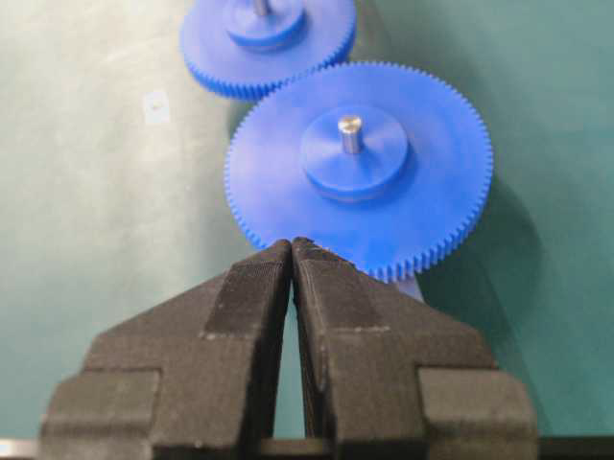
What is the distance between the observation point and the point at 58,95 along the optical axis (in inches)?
19.24

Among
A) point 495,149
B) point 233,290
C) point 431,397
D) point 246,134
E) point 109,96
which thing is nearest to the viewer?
point 431,397

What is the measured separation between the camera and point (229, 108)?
0.451 meters

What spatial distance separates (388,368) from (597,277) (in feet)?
1.002

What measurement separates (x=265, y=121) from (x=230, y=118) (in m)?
0.086

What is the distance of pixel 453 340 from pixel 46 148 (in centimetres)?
43.9

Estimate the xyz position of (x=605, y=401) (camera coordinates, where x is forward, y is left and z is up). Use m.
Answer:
(0.309, -0.150, -0.080)

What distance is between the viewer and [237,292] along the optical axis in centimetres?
11.0

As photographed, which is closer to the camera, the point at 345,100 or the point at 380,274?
the point at 380,274

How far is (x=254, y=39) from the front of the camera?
39.5 cm

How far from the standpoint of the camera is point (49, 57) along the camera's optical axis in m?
0.513

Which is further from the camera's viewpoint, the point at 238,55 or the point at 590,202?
the point at 238,55

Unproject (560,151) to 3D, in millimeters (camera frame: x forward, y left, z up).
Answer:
(389, -160, 55)

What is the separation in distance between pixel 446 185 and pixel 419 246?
3.9cm

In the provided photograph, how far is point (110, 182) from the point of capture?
43.4 cm

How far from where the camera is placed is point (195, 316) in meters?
0.095

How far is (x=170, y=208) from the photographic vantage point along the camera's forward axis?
413mm

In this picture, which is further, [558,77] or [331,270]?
[558,77]

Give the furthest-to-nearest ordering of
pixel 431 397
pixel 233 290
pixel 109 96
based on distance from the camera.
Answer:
pixel 109 96 > pixel 233 290 > pixel 431 397

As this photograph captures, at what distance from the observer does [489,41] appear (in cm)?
44.5

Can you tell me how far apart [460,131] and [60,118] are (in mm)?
303

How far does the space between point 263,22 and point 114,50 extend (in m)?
0.165

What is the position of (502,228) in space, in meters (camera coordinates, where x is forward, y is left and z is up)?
(0.368, -0.117, 0.006)
